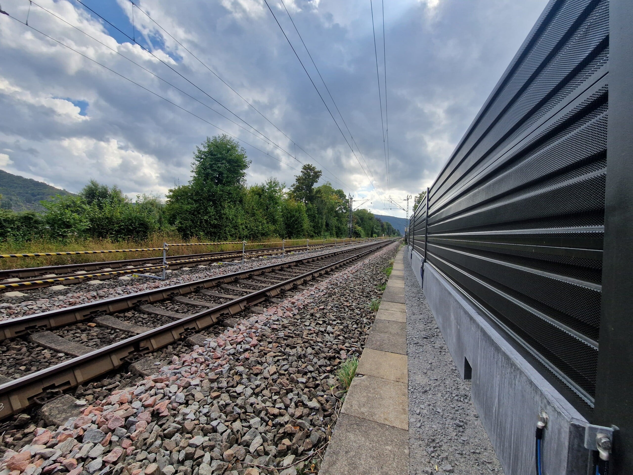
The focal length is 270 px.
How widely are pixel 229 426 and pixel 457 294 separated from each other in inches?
111

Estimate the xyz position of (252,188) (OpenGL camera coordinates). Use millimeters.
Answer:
(-6897, 5323, -28641)

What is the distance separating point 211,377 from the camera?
2.66 m

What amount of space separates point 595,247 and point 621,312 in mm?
326

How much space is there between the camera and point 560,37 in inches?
56.7

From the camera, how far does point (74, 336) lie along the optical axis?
354cm

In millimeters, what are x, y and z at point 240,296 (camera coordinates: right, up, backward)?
(-1559, -1224, -5461)

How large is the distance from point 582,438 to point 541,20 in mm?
2238

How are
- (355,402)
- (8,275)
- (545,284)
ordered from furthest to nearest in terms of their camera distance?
(8,275)
(355,402)
(545,284)

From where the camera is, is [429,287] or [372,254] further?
[372,254]

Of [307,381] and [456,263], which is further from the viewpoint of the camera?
[456,263]

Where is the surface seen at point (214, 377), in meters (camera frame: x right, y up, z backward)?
(-1.03, -1.40, -2.67)

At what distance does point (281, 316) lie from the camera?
4559 millimetres

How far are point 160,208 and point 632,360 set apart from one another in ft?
108

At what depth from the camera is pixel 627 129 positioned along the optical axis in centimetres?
92

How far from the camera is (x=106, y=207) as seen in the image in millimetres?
13320

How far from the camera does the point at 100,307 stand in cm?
422

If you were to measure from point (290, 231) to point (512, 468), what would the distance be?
31.9 metres

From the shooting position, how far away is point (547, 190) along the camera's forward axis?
1.53 metres

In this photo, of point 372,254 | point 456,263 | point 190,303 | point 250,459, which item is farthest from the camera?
point 372,254

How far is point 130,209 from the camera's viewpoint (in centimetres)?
1412

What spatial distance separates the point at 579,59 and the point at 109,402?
3957 millimetres

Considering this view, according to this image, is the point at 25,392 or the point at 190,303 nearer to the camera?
the point at 25,392
